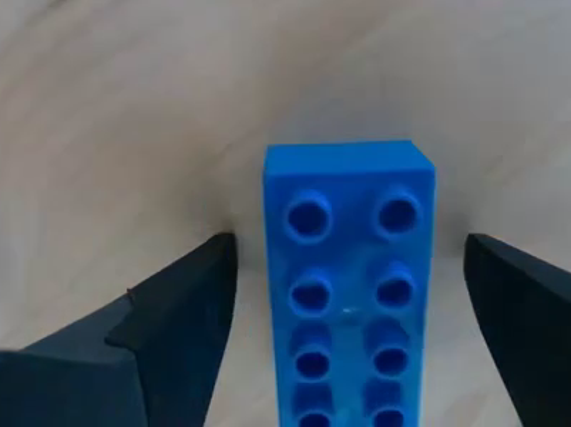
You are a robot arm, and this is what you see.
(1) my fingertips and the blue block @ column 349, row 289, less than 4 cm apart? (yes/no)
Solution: yes
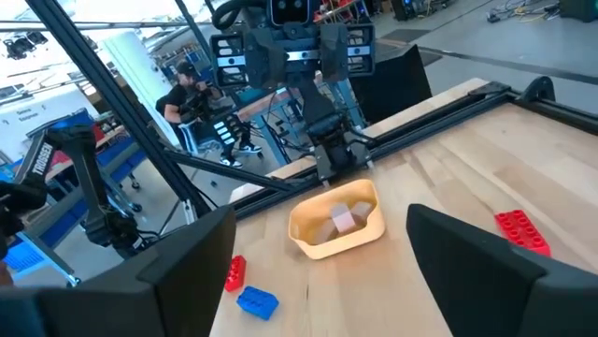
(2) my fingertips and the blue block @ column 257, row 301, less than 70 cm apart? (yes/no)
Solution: yes
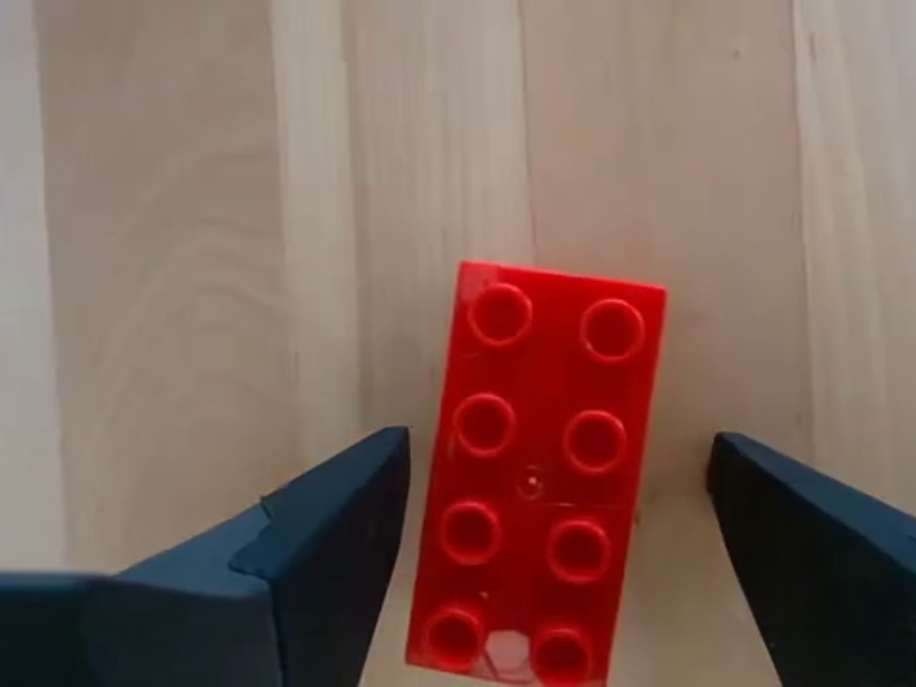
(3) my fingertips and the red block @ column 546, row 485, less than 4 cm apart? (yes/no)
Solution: yes
